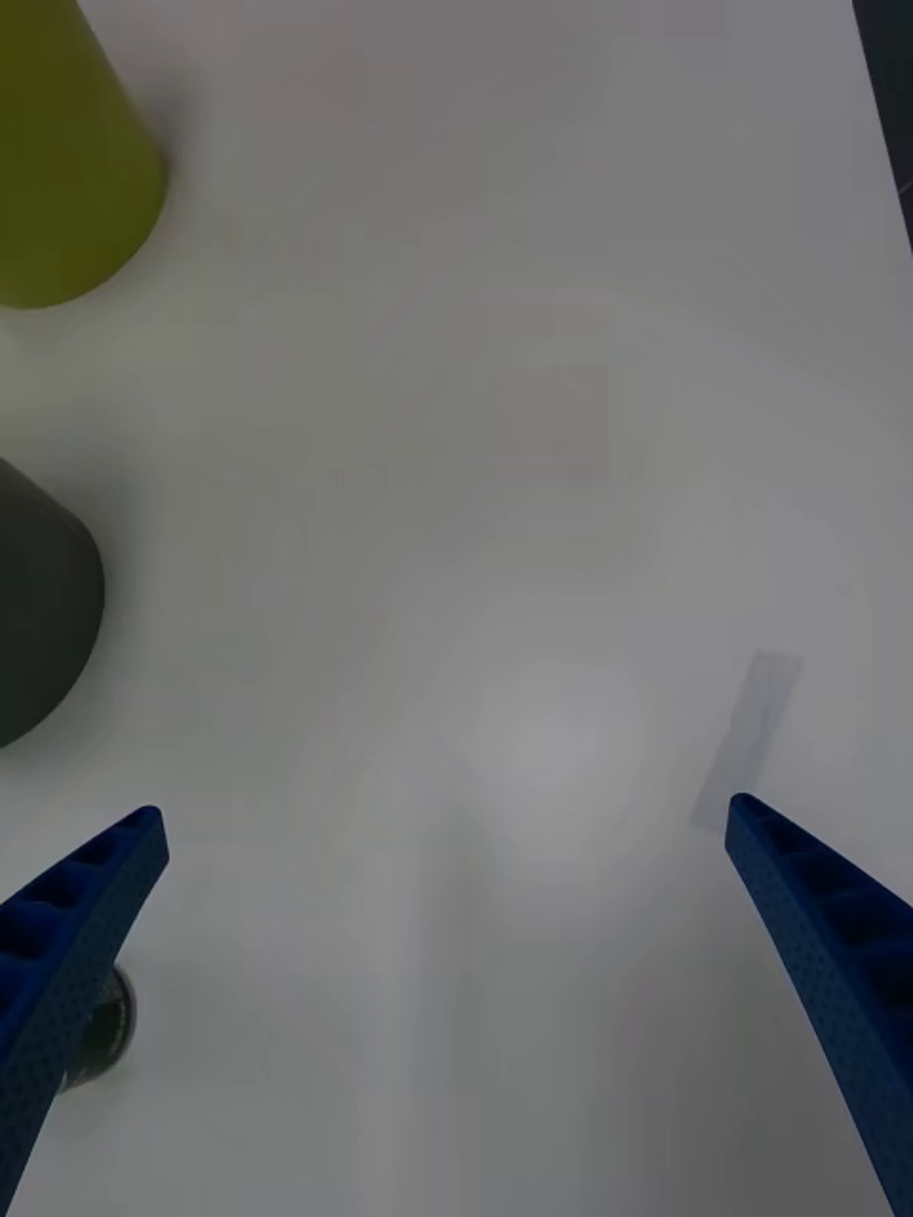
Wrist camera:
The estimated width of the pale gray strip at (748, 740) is two centimetres.
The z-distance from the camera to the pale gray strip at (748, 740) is thirty-two centimetres.
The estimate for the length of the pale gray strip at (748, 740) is eight centimetres.
